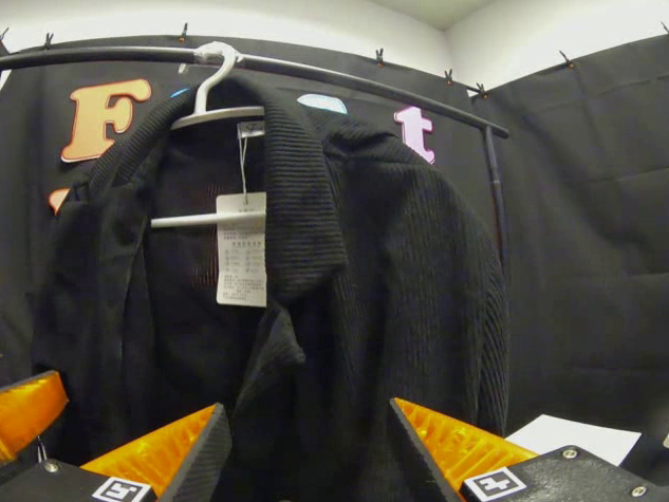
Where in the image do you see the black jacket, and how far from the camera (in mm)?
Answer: (352, 324), 210 mm
